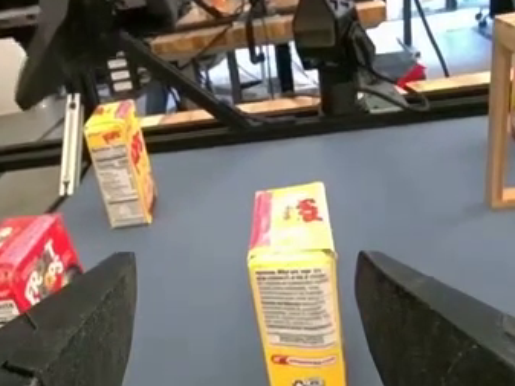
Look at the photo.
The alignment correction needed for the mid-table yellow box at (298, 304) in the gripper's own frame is 32 mm right and 83 mm down.
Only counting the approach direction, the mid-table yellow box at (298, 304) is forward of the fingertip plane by 113 mm.
